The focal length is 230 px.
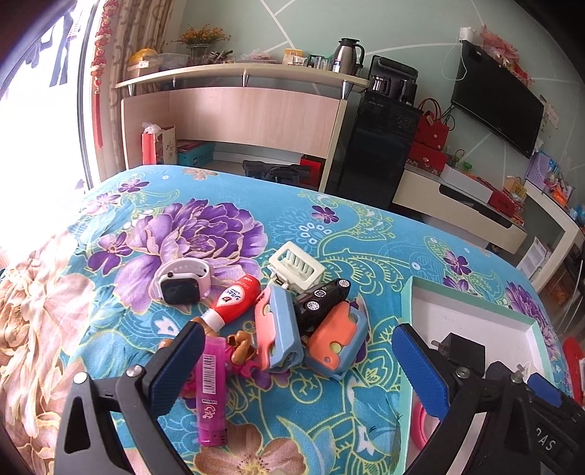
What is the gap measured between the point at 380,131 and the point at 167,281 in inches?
47.09

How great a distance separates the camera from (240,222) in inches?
11.78

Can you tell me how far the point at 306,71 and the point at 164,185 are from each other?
0.720m

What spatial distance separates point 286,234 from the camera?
0.294m

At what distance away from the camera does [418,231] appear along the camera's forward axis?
14.28 inches

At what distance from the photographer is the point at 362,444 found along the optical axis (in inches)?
4.78

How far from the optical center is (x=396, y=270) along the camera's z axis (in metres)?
0.281

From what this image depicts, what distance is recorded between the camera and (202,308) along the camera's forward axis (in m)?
0.195

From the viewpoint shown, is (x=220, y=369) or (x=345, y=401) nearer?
(x=220, y=369)

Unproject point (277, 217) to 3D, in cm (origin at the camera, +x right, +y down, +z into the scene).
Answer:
(-2.7, -5.7, 31.9)

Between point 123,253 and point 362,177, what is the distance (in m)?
1.209

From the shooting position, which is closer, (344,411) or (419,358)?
(419,358)

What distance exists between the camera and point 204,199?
13.06 inches

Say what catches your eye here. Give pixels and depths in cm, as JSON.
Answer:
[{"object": "pink lighter", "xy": [211, 387], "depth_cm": 11.6}]

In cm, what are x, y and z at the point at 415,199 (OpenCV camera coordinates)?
(72.4, -35.6, 120.6)

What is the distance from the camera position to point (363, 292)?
9.71 inches

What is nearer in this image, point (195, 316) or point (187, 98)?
point (195, 316)

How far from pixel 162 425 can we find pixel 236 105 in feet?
5.029
